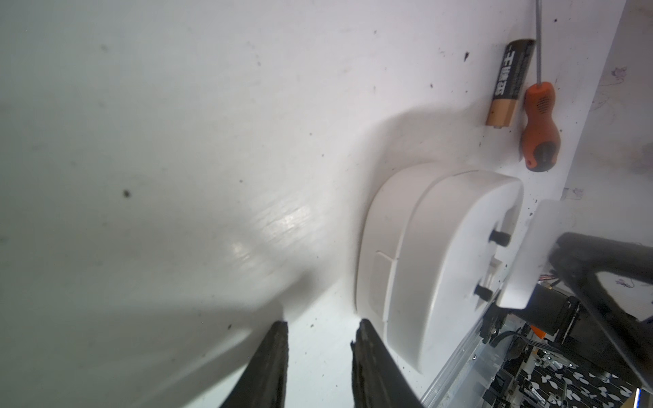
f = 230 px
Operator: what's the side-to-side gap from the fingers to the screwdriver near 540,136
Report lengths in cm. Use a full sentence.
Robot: The TCP must translate sideways to align with the screwdriver near 540,136, by 19.3 centimetres right.
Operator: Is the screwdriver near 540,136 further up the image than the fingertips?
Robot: Yes.
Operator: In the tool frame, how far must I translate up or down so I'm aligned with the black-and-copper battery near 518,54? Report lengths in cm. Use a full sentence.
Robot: The up/down offset of the black-and-copper battery near 518,54 from the tool axis, in the gripper's own frame, is 10.0 centimetres up.
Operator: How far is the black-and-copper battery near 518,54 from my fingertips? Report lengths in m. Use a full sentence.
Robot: Distance from the claw tips to the black-and-copper battery near 518,54 is estimated at 0.187 metres.
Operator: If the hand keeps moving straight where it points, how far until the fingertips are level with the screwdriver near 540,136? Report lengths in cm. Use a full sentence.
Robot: Looking down the gripper's axis, the fingertips are behind the screwdriver near 540,136 by 14.2 centimetres.
